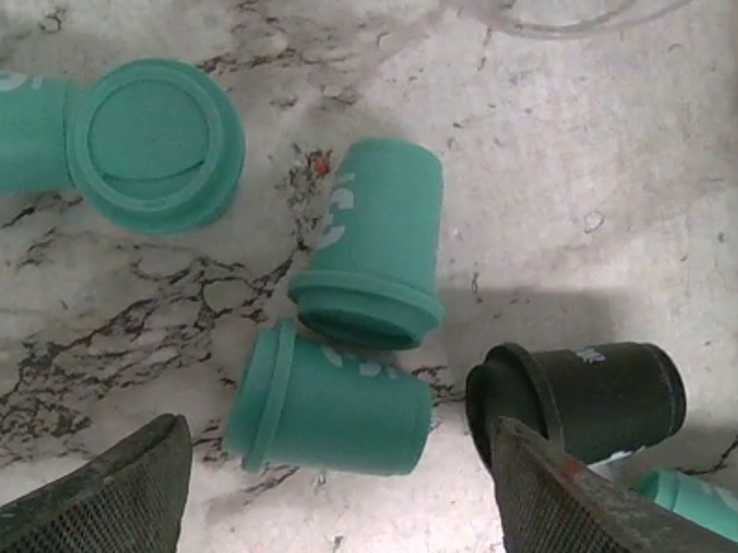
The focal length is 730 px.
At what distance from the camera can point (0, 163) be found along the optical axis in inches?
6.45

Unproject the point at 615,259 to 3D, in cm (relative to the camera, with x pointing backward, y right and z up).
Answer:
(-19.1, 6.4, 0.4)

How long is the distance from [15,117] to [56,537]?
0.368 feet

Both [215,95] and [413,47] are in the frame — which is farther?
[413,47]

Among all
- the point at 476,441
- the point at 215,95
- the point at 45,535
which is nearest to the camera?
the point at 45,535

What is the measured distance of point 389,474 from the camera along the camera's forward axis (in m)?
0.17

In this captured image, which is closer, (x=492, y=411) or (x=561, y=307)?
(x=492, y=411)

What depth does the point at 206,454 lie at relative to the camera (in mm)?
183

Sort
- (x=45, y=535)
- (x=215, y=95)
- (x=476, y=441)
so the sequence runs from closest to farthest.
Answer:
(x=45, y=535) < (x=215, y=95) < (x=476, y=441)

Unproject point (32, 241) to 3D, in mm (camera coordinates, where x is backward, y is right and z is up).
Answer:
(-186, -87, 9)

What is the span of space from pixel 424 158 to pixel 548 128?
43mm

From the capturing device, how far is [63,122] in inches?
6.50

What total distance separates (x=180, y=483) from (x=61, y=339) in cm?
7.0

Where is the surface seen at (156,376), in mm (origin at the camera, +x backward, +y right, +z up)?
(-184, -55, -26)

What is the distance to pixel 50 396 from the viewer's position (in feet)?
0.60

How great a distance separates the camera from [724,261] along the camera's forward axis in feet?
0.63

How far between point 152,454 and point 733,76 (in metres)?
0.17

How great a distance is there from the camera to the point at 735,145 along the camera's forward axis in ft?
0.64

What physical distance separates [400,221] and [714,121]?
94 mm

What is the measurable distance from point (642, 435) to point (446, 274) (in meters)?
0.06

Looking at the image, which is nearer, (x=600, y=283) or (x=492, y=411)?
(x=492, y=411)

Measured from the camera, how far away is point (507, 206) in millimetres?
192

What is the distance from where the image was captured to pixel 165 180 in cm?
14.9
